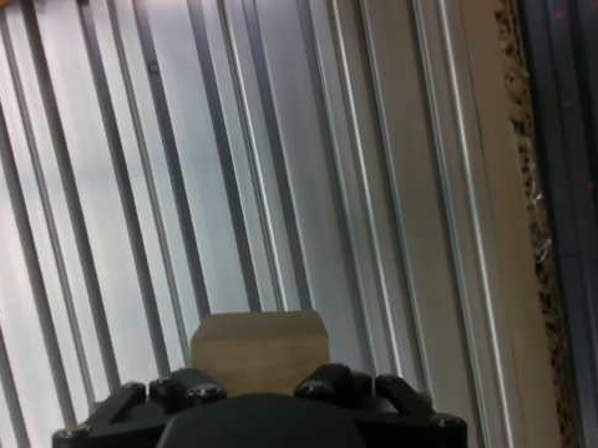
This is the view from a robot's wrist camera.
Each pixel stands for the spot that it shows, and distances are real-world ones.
The distance from point (138, 225) to point (287, 147) is 12.9 cm.
In the real scene, point (497, 106) and point (496, 154) are separated by 3.7 cm, point to point.
The distance from the camera to point (138, 225) comes out to 42.7 cm.
Along the camera's viewing axis, point (270, 193) is 43.3 cm out.
The 3D distance between point (270, 193) and point (582, 110) comes to 24.8 cm.
Looking through the camera, point (287, 147) is about 43.0 cm away.
